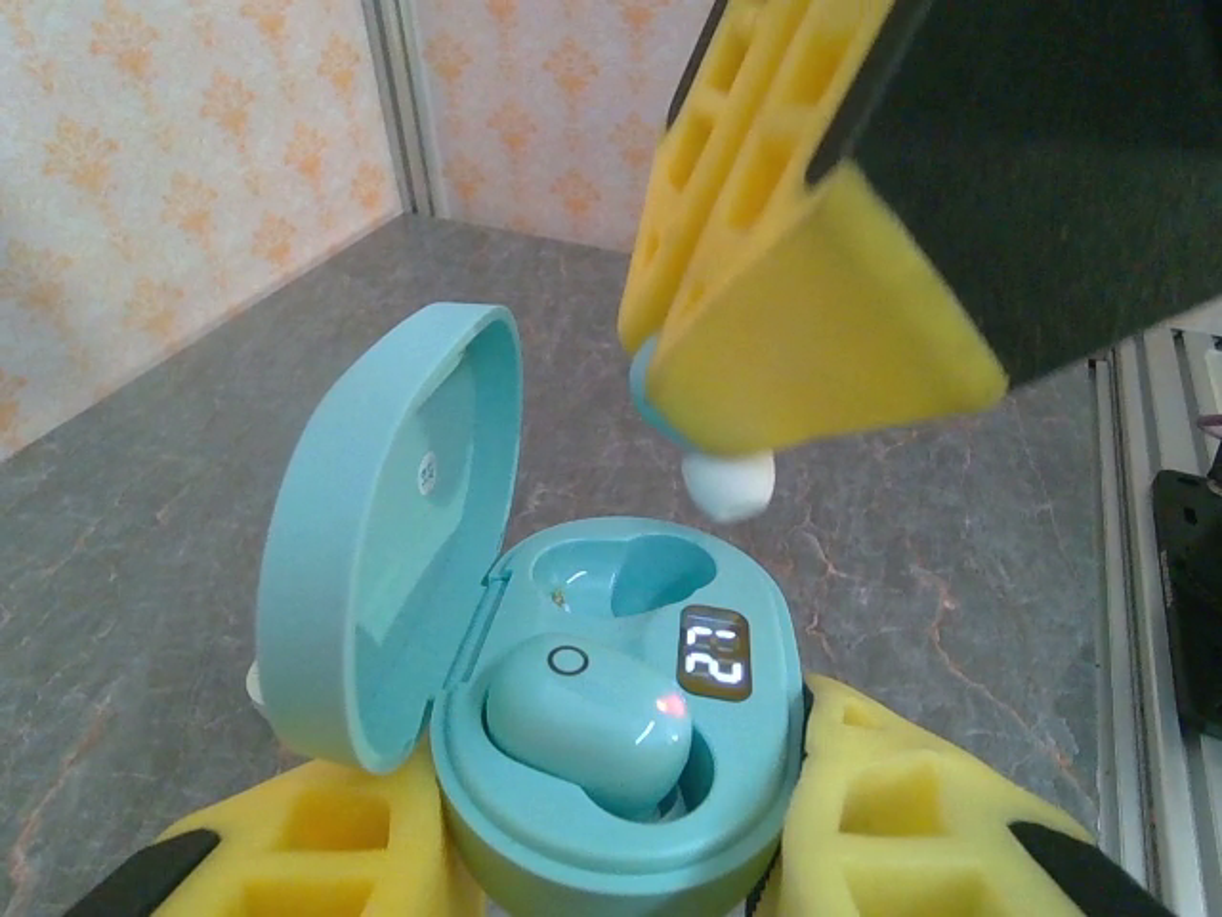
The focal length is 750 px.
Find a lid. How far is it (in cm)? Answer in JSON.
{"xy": [443, 409], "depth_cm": 9.4}
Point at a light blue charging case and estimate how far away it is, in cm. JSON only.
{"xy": [392, 606], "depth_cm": 8.3}
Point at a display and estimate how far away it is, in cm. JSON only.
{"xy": [715, 635], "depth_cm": 8.9}
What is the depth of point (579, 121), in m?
0.753
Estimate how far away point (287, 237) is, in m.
0.736
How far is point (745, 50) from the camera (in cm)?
10.0
